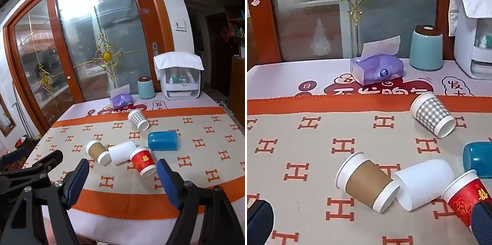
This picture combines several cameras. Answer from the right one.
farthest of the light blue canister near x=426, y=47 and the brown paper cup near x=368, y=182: The light blue canister.
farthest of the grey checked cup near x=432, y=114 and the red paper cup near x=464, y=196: The grey checked cup.
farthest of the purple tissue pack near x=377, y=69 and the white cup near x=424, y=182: The purple tissue pack.
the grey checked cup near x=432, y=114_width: 6.2 centimeters.
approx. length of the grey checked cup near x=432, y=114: 10.4 centimeters.
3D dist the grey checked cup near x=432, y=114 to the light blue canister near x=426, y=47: 32.0 centimeters.
